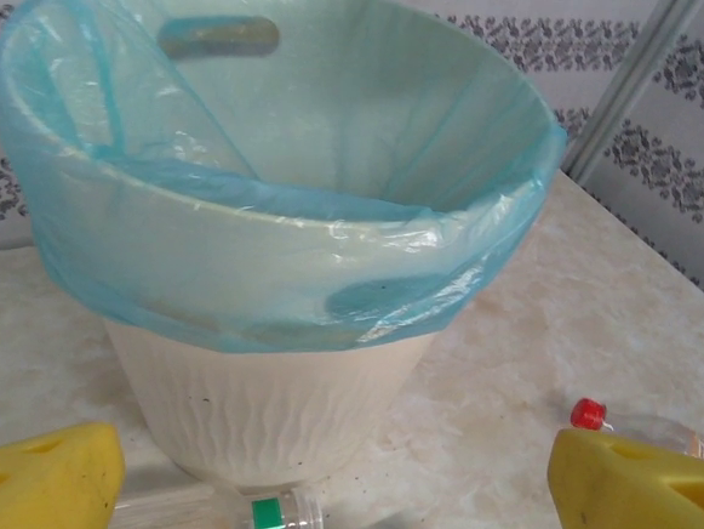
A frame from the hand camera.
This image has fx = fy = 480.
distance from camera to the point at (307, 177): 38.6 cm
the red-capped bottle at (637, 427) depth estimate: 48.9 cm
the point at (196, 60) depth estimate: 33.3 cm
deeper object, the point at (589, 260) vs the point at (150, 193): The point at (589, 260)
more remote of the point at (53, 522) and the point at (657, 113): The point at (657, 113)
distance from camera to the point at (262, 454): 30.2 cm
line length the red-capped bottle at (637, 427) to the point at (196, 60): 53.0 cm
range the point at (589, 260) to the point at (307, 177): 47.2 cm
